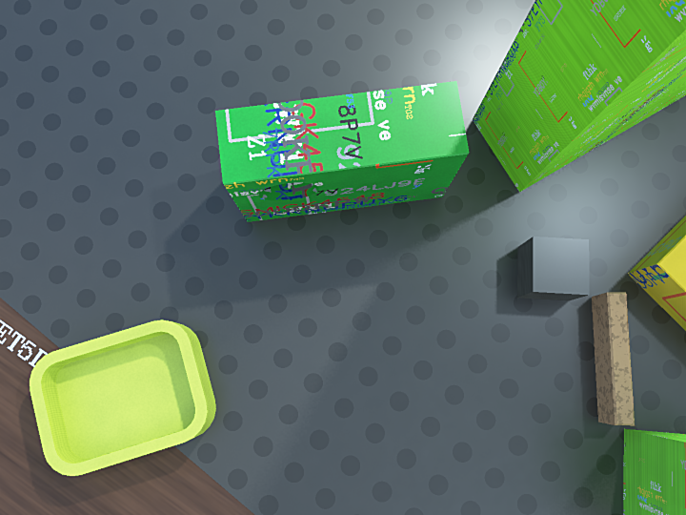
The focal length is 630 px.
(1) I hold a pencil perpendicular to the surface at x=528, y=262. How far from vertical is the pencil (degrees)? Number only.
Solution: 90
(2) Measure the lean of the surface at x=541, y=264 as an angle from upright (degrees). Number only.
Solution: 90
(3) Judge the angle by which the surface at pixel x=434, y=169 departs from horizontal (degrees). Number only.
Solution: 90
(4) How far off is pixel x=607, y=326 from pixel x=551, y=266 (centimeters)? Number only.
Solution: 3.8
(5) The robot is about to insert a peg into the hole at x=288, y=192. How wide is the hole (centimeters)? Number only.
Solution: 2.6
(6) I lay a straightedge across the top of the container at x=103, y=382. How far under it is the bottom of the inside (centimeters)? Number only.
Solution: 1.5
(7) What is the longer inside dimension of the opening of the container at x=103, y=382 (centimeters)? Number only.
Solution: 6.2
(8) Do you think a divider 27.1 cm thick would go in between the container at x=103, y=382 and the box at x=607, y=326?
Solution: No
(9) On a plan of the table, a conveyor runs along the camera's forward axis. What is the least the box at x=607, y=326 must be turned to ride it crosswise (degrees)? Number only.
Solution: 89
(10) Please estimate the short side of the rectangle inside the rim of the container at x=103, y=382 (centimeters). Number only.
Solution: 4.4
